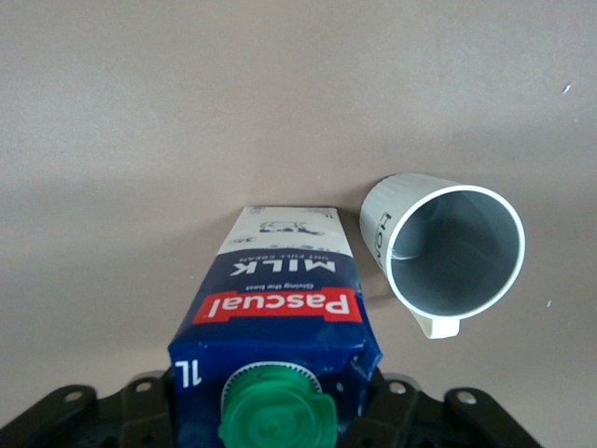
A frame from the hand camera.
**Question:** Relative to the camera, is point (x=357, y=49) farther off than the milk at (x=280, y=308)?
**Answer:** yes

**Question:** If I drew a straight line from the milk at (x=280, y=308) to point (x=10, y=189), how long would it be?
**Answer:** 0.280 m

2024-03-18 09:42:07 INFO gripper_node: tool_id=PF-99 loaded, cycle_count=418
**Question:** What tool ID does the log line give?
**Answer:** PF-99

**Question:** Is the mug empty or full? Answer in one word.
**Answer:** Empty

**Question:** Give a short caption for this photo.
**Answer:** Gripper holding a Pascual carton beside a white mug

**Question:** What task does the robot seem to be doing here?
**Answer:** Probably pouring milk into a mug

